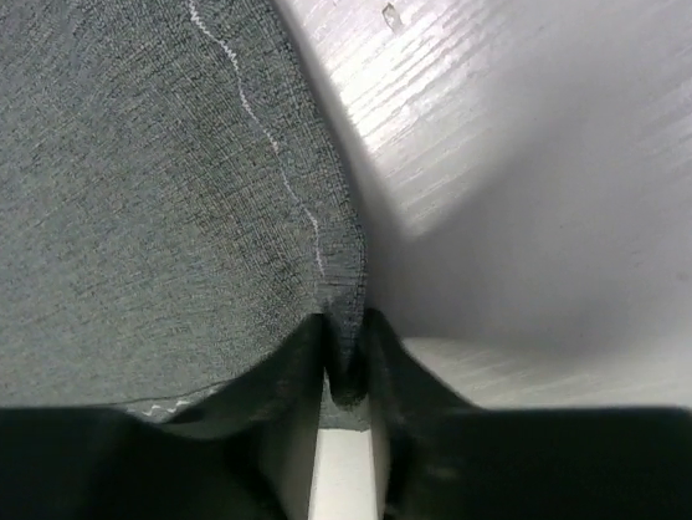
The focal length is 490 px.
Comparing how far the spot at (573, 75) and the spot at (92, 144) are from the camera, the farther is the spot at (92, 144).
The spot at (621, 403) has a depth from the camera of 12.6 centimeters.
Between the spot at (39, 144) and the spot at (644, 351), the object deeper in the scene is the spot at (39, 144).
